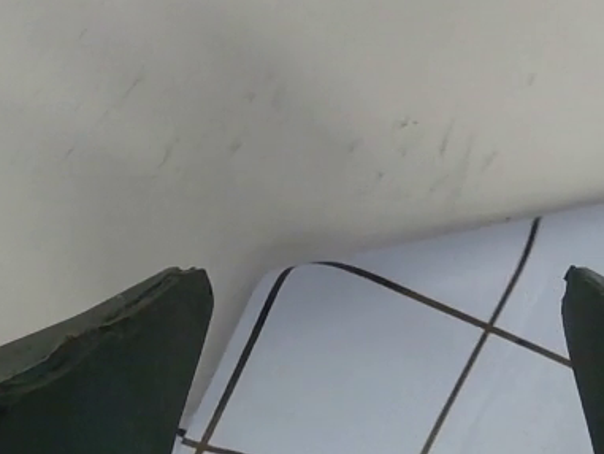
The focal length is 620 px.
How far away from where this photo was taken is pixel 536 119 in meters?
0.252

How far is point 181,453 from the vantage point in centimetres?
24.9

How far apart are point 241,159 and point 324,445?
0.118 metres

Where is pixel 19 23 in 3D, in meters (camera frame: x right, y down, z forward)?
(-0.109, -0.079, 0.252)

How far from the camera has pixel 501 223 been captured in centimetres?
25.0

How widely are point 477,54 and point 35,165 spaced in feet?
0.597

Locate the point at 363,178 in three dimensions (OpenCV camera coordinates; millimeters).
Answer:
(26, -20, 254)

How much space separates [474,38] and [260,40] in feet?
0.292

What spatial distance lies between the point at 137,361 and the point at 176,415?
2.6cm

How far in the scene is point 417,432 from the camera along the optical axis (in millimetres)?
251

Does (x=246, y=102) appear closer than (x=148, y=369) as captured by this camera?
No

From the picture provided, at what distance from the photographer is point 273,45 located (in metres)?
0.253

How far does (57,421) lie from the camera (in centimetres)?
9.0

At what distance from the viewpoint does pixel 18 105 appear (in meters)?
0.251

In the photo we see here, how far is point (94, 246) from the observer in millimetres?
251

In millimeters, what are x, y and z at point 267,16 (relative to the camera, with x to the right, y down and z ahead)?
(-14, -85, 253)

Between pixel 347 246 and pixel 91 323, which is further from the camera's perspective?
pixel 347 246

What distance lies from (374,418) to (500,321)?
6.5 cm

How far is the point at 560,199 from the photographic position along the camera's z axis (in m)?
0.251

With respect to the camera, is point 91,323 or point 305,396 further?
point 305,396

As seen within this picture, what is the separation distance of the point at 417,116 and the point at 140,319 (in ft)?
0.554
